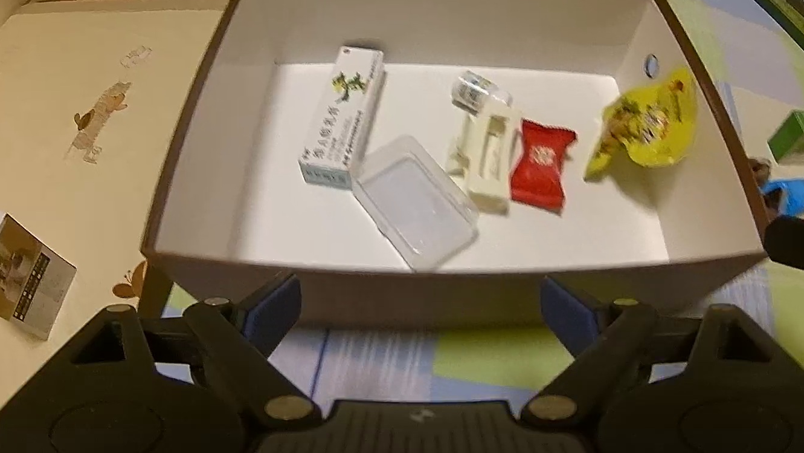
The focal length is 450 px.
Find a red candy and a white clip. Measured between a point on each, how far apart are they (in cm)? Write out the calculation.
Red candy: at (534, 182), depth ≈ 33.1 cm
White clip: at (491, 141), depth ≈ 33.5 cm
Offset across the image ≈ 4.5 cm
Depth offset = 33.5 − 33.1 = 0.4 cm
Distance = √(offset across the image² + depth offset²) = √(4.5² + 0.4²) = 4.5 cm
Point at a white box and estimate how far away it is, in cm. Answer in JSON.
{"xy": [333, 149], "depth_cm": 32.4}
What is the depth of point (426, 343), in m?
0.277
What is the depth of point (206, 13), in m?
0.886
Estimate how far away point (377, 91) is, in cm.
38.2
